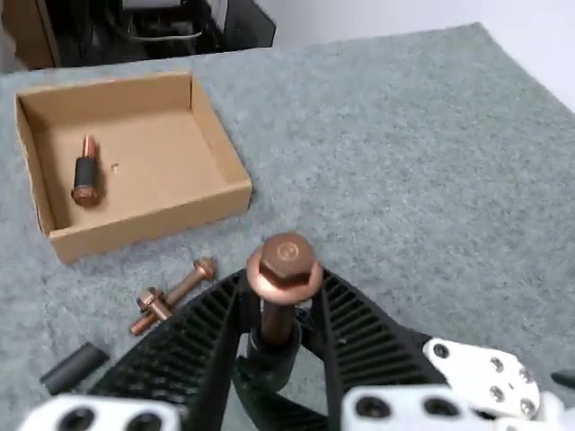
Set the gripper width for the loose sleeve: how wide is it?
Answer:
about 1.8cm
